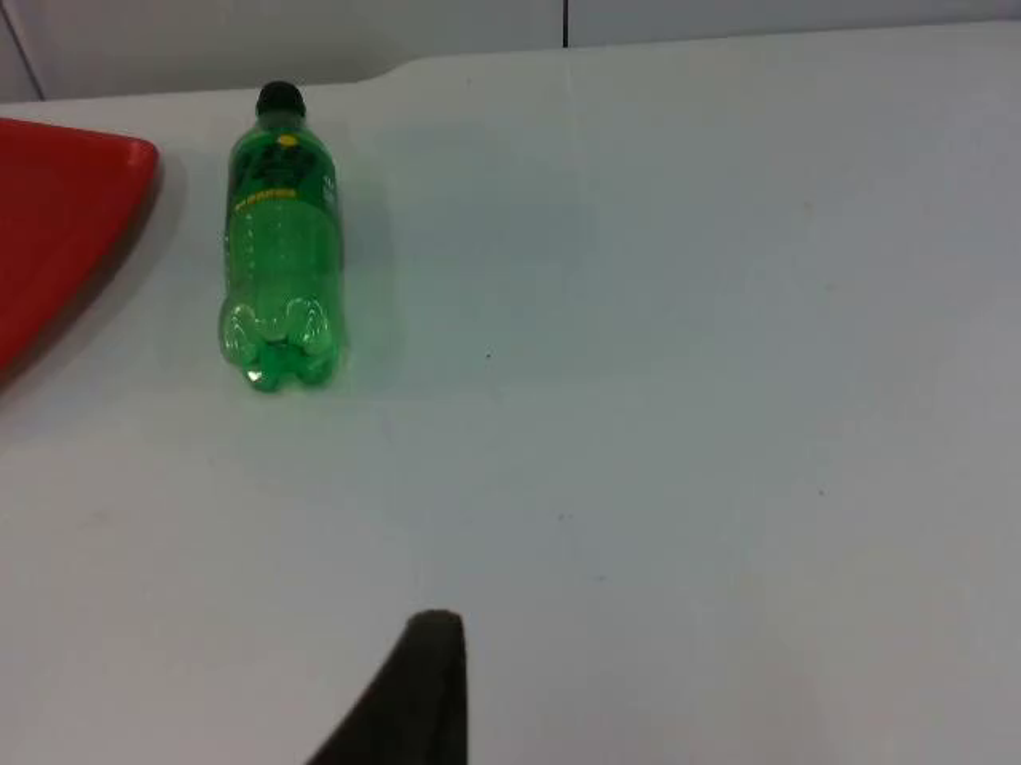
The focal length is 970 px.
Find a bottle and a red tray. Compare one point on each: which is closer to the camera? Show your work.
Bottle: at (281, 325), depth: about 48.8 cm
Red tray: at (72, 184), depth: about 63.5 cm
Comparison: 48.8 < 63.5
Answer: bottle
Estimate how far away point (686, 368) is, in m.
0.517
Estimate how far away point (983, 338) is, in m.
0.523
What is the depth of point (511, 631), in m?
0.421
